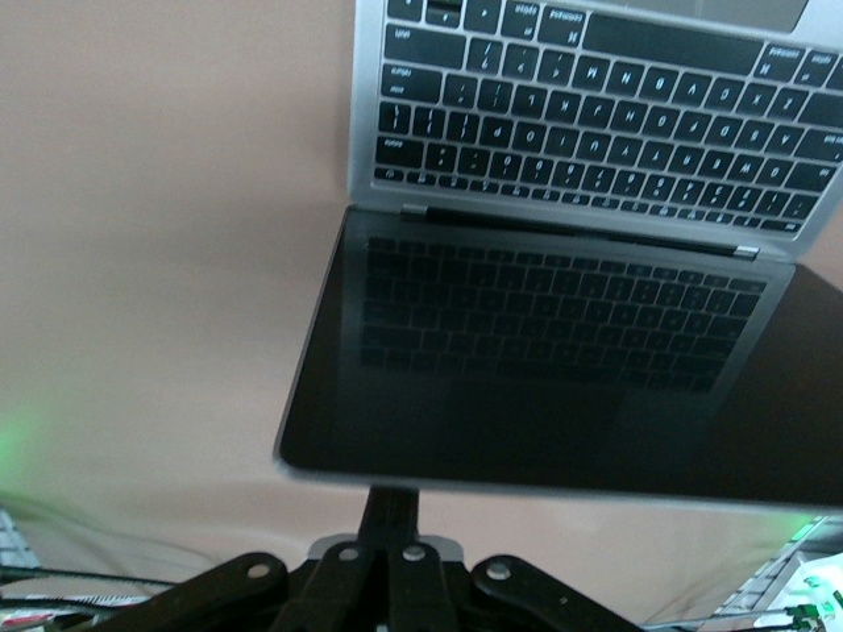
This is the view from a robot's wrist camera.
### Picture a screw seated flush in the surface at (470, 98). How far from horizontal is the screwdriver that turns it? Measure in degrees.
89 deg

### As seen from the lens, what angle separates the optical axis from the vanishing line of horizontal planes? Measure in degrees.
55 deg

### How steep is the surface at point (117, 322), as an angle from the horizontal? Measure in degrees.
0 deg

